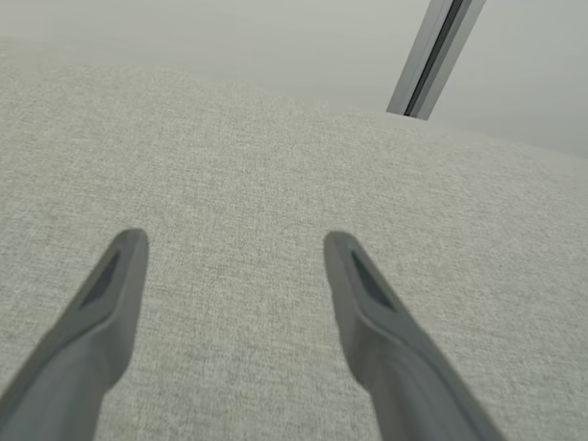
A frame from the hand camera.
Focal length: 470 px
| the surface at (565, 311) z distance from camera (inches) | 9.6 |
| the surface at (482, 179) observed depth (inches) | 13.5 |
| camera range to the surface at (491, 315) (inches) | 9.0 |
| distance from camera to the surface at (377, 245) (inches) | 9.8 |
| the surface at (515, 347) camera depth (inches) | 8.5 |
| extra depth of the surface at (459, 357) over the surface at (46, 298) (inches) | 1.1 |
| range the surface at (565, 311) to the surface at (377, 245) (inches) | 3.8 |
